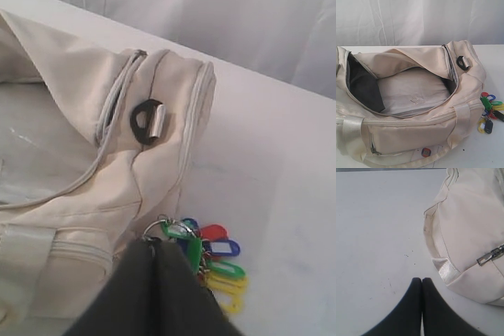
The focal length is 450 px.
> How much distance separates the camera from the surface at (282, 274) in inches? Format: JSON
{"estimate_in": 21.6}
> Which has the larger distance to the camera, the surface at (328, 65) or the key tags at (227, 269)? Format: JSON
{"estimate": "surface at (328, 65)"}
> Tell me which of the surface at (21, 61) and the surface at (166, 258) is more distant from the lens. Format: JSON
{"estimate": "surface at (21, 61)"}
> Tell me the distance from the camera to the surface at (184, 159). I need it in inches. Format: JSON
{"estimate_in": 16.6}
